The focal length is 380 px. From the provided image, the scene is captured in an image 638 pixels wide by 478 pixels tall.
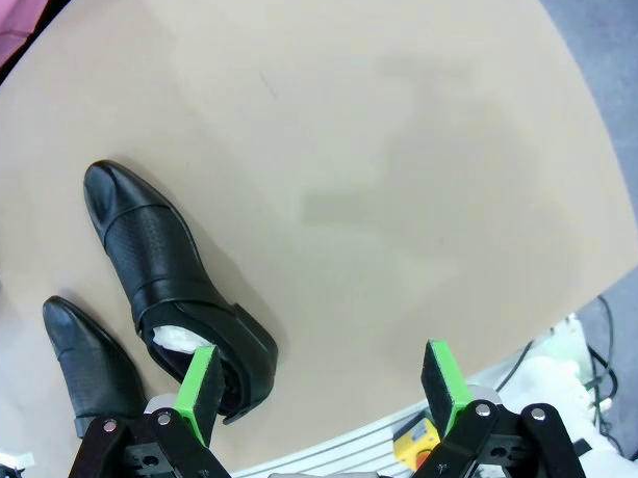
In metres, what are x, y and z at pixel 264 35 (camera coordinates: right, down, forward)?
(-0.048, -0.183, 0.304)

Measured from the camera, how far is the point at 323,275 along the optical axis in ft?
1.157

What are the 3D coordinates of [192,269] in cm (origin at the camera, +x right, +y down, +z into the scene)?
(-10.8, 2.6, 31.0)

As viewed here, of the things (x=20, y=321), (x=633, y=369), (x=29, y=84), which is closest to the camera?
(x=29, y=84)

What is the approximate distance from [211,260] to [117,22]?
0.894 feet

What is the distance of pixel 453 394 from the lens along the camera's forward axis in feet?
0.329

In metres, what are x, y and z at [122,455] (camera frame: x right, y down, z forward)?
(-0.051, 0.056, 0.077)

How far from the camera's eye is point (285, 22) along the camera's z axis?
0.299 metres

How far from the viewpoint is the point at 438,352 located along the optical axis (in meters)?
0.124

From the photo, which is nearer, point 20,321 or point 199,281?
point 199,281

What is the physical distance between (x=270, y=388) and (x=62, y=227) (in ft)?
0.967

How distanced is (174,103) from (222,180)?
0.089m

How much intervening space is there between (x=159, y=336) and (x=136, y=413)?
16.4cm

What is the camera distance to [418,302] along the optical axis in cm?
35.2

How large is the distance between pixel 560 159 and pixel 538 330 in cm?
18.1

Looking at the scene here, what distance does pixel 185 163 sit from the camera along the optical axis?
337mm

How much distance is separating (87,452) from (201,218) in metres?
0.293

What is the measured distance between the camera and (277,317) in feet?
1.203

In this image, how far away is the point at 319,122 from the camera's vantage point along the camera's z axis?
0.319 m

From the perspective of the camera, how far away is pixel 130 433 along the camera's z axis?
82 millimetres

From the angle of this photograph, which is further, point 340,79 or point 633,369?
point 633,369

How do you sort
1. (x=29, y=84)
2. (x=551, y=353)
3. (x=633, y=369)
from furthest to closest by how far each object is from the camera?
(x=633, y=369), (x=551, y=353), (x=29, y=84)

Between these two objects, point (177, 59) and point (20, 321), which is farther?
point (20, 321)
